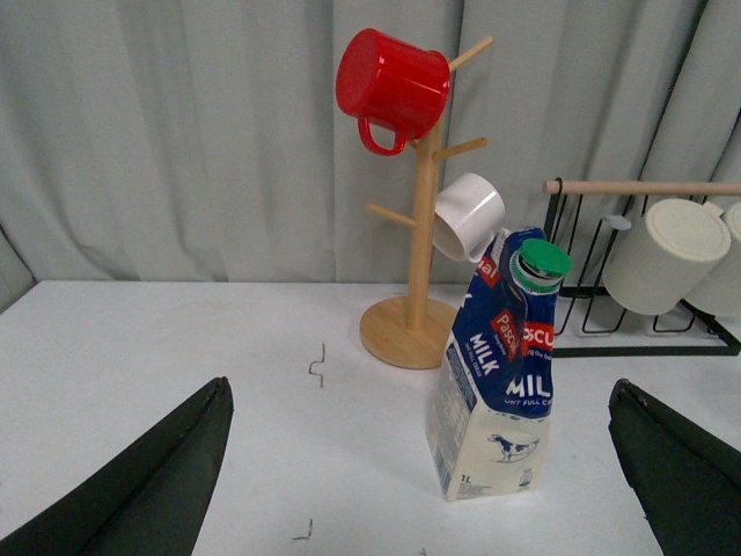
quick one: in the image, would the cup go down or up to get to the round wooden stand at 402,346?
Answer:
Down
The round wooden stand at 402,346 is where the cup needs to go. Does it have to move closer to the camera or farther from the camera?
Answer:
Farther
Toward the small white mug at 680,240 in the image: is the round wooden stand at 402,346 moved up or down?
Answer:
Up
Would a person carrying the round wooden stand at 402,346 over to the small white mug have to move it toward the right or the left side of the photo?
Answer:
Right
